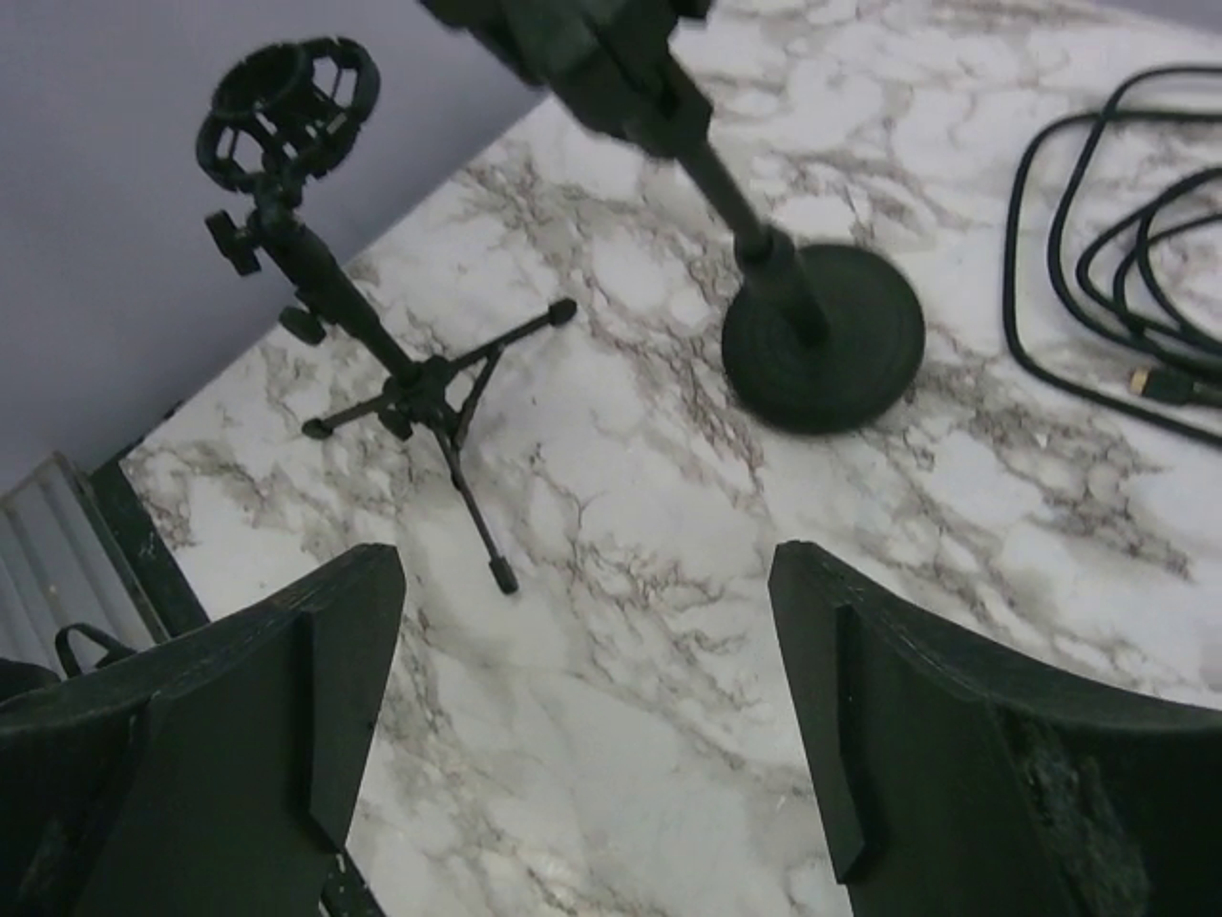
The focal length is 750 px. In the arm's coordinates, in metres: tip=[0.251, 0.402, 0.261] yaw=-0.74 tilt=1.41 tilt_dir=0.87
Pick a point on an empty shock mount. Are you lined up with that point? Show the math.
Empty shock mount: at (291, 100)
Where the gripper would land if lowered vertically: (727, 757)
Error right in the picture: about -0.152 m
Error up in the picture: about 0.254 m
Picture right, in the arm's axes = (cos(yaw), sin(yaw)) = (cos(-0.74), sin(-0.74)) = (0.738, -0.674)
Picture up, in the arm's axes = (-sin(yaw), cos(yaw)) = (0.674, 0.738)
Move = error right * picture right + error up * picture up = -0.152 * (0.738, -0.674) + 0.254 * (0.674, 0.738) = (0.059, 0.290) m
Goal = tip + move = (0.251, 0.402) + (0.059, 0.290) = (0.310, 0.692) m
Distance to move = sqrt(0.059^2 + 0.290^2) = 0.296 m
Lined up (within 0.02 m)? 0.296 >= 0.02, so no
